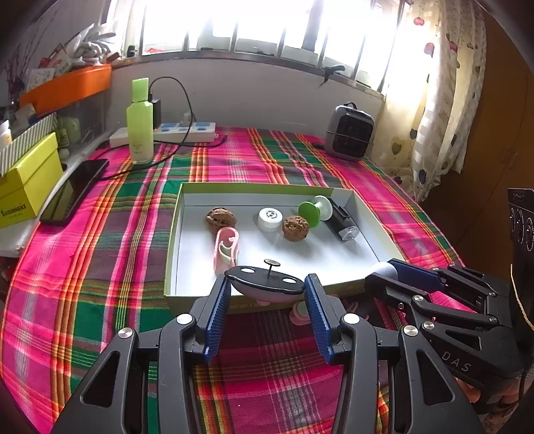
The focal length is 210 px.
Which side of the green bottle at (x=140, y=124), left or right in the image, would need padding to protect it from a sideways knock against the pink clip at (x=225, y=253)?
right

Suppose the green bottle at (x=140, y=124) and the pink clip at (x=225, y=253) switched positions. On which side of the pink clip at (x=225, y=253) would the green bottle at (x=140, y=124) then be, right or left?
right

